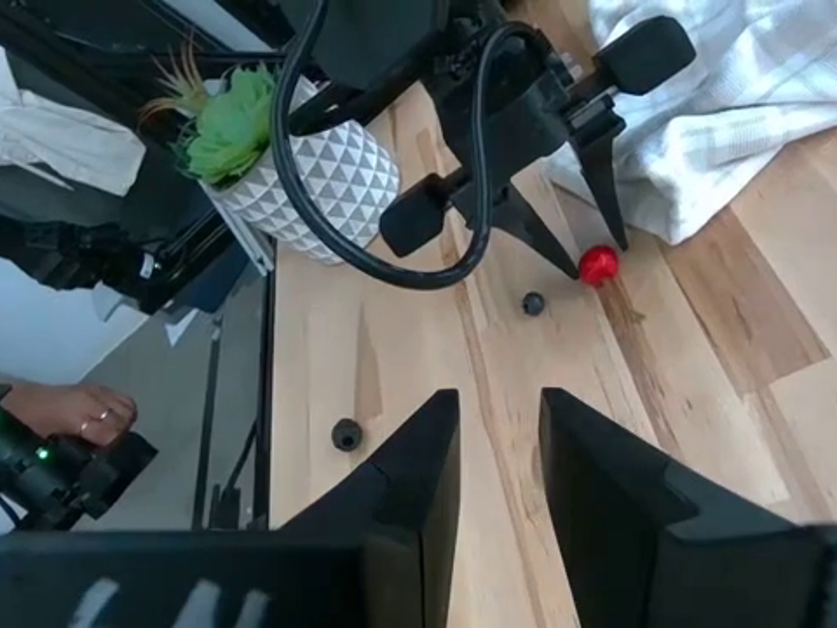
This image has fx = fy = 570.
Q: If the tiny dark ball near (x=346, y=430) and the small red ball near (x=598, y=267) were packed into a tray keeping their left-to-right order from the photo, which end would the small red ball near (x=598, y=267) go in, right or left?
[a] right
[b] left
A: a
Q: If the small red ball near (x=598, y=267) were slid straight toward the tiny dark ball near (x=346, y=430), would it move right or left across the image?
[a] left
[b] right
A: a
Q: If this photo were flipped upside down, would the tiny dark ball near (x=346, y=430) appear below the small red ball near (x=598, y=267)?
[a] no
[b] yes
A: a
